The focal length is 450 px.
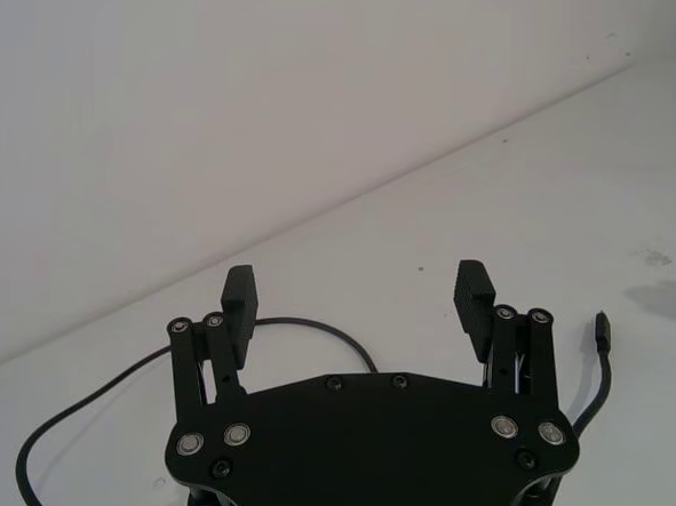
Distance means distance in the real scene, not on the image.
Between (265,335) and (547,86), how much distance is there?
0.560m

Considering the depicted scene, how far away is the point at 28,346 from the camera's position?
0.429 meters

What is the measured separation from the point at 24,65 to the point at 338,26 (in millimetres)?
288

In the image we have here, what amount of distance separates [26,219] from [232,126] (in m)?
0.196

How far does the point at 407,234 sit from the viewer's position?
0.459m

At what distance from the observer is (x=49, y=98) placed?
1.164ft

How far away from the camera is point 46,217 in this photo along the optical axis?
381mm

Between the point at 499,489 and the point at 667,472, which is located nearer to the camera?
the point at 499,489

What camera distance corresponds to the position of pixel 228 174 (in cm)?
45.6

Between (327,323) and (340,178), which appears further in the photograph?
(340,178)

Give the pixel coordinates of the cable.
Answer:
[309,323]

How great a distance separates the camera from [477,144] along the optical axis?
59.5cm

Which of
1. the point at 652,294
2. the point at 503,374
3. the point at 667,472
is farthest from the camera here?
the point at 652,294

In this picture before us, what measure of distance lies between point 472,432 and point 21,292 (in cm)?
43.1

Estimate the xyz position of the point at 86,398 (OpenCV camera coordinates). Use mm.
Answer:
(-205, 118, 371)

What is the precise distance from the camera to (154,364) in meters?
0.395

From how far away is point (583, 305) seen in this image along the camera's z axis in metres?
0.324

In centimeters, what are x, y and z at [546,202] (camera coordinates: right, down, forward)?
(20.6, -5.0, 44.1)
